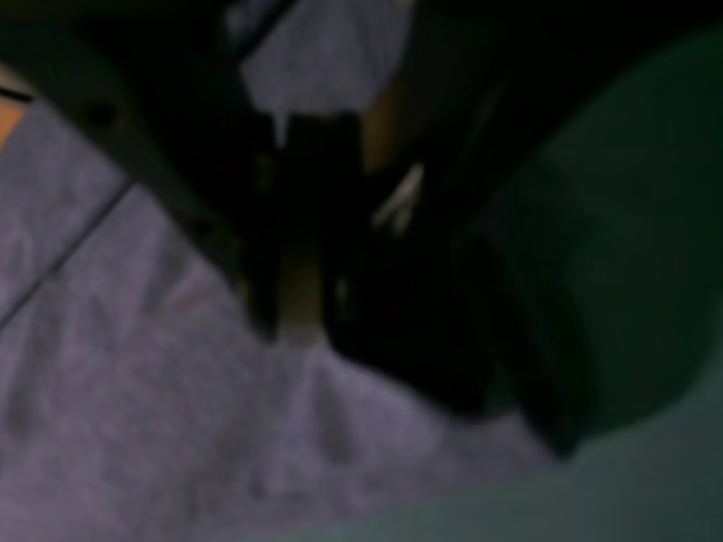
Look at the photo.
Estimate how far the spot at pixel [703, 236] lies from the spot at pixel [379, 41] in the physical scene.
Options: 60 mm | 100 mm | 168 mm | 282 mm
100 mm
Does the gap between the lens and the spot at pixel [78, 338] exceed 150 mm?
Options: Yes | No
Yes
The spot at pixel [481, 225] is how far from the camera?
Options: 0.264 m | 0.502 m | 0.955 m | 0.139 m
0.139 m
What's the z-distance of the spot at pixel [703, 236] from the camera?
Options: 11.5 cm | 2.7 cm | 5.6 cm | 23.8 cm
11.5 cm
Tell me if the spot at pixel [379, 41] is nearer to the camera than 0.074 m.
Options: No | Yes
No
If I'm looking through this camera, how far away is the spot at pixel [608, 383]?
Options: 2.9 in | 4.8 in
4.8 in
